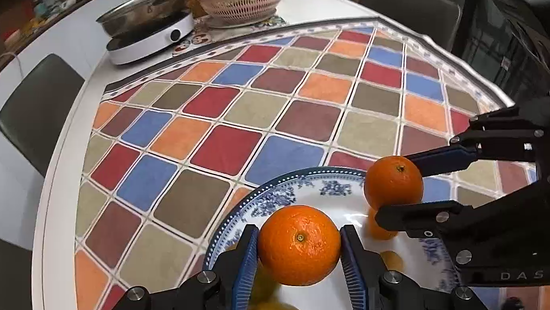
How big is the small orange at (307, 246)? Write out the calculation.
Real size ~ 3.6 cm
Opposite edges: (257, 243), (340, 248)
Apparent size = sqrt((340 - 257)**2 + (248 - 243)**2) = 83 px
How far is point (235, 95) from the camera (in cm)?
34.0
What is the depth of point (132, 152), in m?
0.280
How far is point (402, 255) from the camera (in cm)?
19.2
